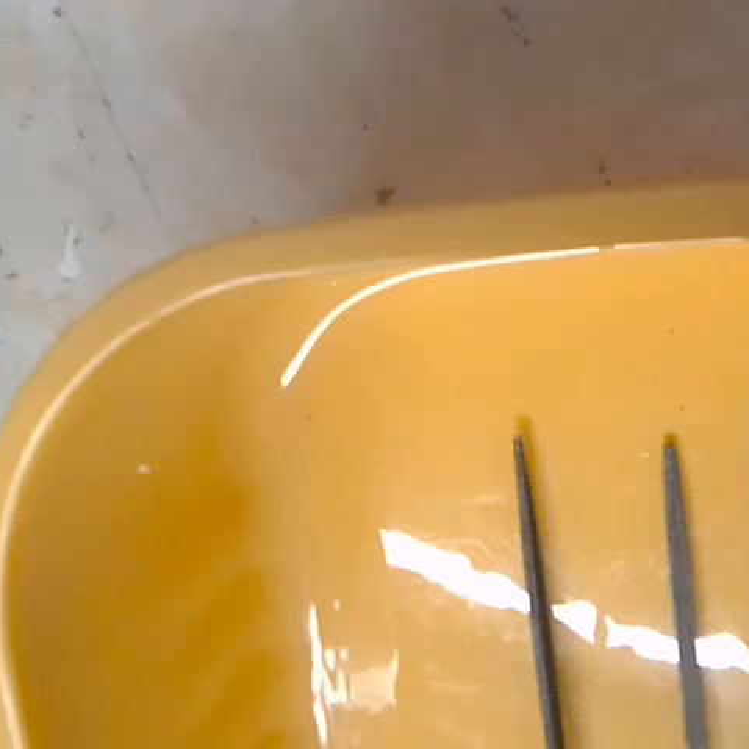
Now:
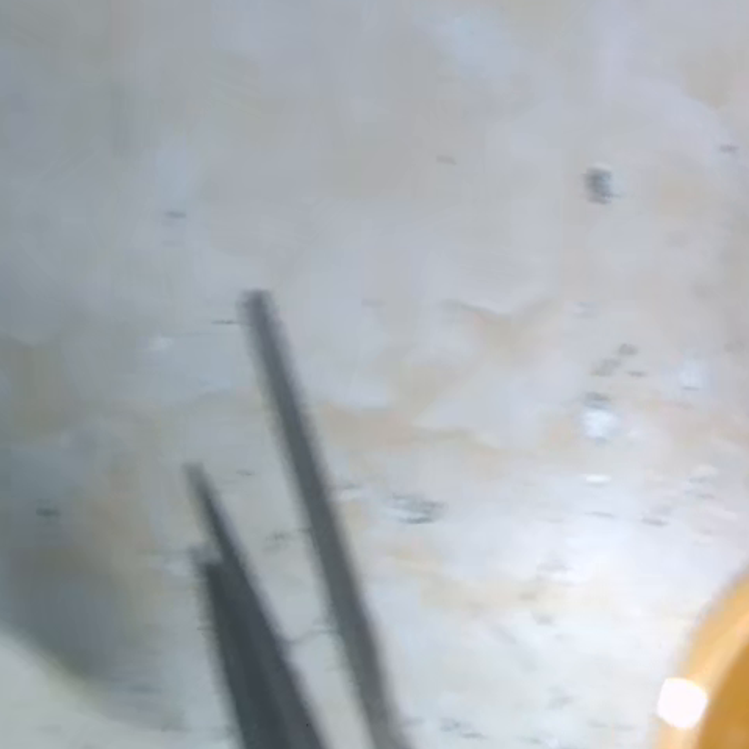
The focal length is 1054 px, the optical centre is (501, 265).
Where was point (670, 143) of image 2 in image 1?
out of view
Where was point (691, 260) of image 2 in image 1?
[44, 141]
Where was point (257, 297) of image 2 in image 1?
out of view
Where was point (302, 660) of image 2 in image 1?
out of view
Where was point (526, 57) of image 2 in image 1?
out of view
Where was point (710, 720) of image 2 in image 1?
out of view
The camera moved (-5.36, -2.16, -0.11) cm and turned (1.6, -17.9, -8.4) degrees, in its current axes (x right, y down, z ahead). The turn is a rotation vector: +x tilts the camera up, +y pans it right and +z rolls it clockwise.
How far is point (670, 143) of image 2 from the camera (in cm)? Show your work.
Same point in image 1: out of view, so can't triangulate
Estimated depth ≈ 20.3 cm
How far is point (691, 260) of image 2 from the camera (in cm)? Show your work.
Same point in image 1: (44, 141)
Lens distortion: small, but non-square pixels can throw off triangulation
Estimated depth ≈ 20.4 cm
